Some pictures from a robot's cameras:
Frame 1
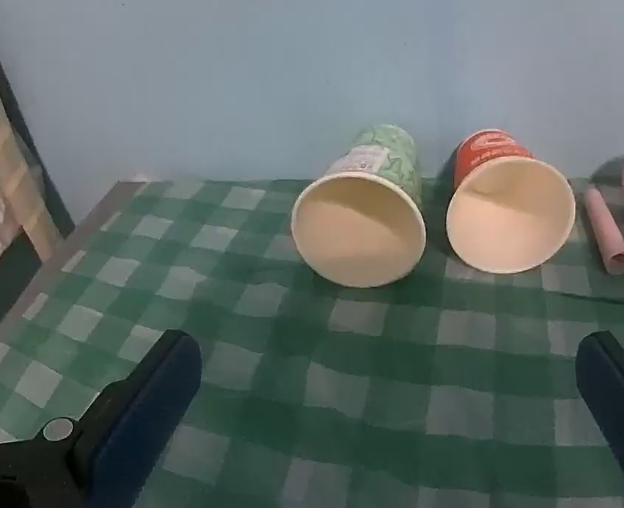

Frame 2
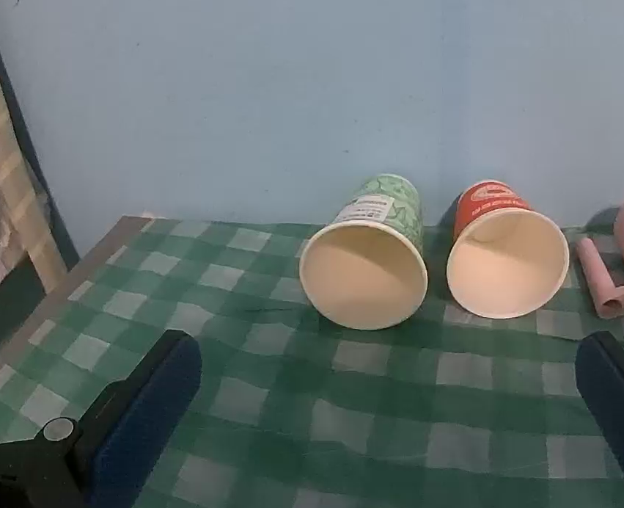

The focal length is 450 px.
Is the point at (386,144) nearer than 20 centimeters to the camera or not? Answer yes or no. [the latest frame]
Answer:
no
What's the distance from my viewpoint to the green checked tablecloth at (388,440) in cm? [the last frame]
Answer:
about 24.4 centimeters
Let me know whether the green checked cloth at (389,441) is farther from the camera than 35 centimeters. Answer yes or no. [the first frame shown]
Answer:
no
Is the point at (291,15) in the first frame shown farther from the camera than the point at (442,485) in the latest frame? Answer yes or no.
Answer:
yes
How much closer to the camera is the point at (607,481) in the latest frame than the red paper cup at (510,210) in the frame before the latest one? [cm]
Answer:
14.7 centimeters
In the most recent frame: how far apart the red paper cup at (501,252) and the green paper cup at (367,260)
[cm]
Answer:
about 12.6 centimeters
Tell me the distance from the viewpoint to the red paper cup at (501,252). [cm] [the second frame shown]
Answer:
about 36.8 centimeters
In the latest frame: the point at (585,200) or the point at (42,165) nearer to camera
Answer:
the point at (585,200)
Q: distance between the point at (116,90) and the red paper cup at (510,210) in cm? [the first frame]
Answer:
about 40.1 centimeters
